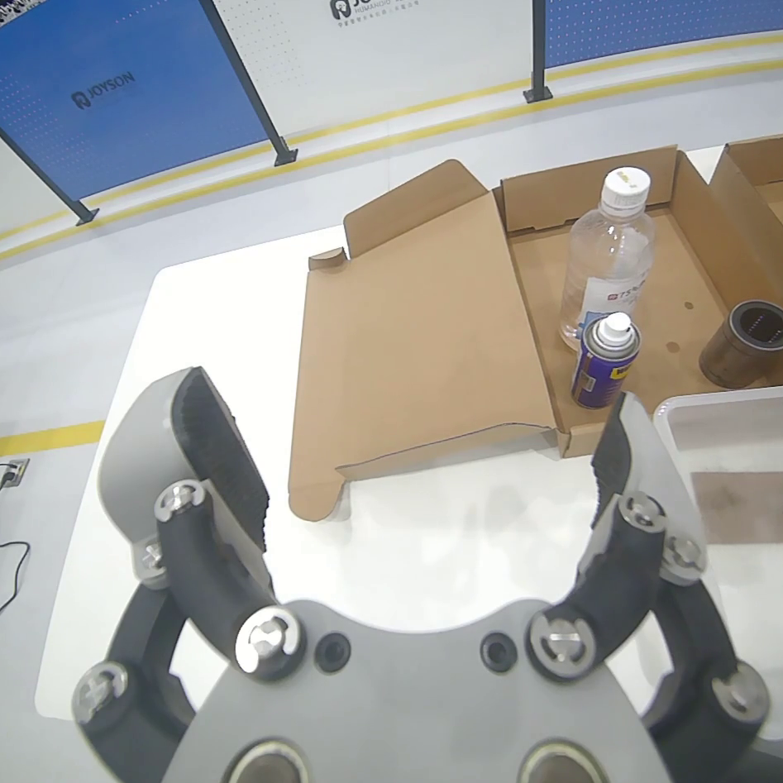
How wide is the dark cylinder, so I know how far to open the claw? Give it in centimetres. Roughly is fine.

5 cm.

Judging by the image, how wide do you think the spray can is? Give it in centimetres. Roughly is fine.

4 cm.

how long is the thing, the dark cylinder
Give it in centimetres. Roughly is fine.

8 cm.

